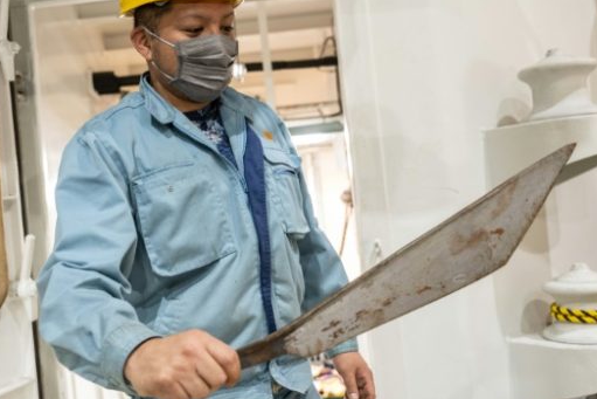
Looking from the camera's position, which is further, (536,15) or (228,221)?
(536,15)

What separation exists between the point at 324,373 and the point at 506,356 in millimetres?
1777

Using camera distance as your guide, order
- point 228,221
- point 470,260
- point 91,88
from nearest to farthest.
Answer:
point 470,260 < point 228,221 < point 91,88

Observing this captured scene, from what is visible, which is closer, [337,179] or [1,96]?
[1,96]

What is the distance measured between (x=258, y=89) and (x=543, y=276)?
3.10 metres

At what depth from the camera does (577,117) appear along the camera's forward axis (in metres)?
1.48

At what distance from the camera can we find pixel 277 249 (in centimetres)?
106

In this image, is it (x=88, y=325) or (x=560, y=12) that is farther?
(x=560, y=12)

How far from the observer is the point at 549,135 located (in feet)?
4.94

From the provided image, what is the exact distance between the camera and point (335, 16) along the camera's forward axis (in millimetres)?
1834

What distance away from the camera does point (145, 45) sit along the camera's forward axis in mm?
1117

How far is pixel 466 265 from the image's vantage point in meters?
0.79

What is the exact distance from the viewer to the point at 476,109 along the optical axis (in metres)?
1.67

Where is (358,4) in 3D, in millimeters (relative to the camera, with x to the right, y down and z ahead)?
(175, -582, 1795)

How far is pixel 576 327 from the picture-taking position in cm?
154

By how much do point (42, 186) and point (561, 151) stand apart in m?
1.43

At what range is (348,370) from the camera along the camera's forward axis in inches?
47.6

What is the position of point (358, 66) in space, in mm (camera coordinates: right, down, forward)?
(178, -404, 1829)

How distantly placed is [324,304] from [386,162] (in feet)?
3.43

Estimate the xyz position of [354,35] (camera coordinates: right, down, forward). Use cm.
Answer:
(17, -50, 183)

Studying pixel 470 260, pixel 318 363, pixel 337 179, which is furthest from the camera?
pixel 337 179

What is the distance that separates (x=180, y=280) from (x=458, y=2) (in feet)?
3.74

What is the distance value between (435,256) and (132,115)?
1.95ft
